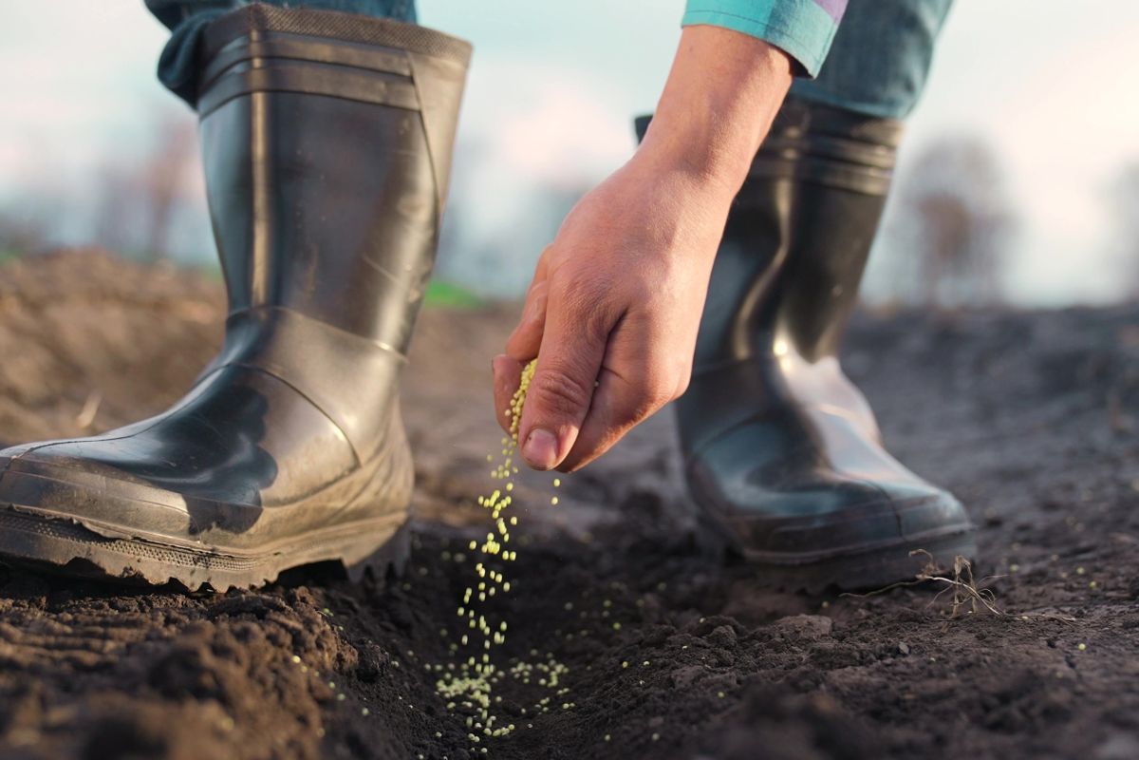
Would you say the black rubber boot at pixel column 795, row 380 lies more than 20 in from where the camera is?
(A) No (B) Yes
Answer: B
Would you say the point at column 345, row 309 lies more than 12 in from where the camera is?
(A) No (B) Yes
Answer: B
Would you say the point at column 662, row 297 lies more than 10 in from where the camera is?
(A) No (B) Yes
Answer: B
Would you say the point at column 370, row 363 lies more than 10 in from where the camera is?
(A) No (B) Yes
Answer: B
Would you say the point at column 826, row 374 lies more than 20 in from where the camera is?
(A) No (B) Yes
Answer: B
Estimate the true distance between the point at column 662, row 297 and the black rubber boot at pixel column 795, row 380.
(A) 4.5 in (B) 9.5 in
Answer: B
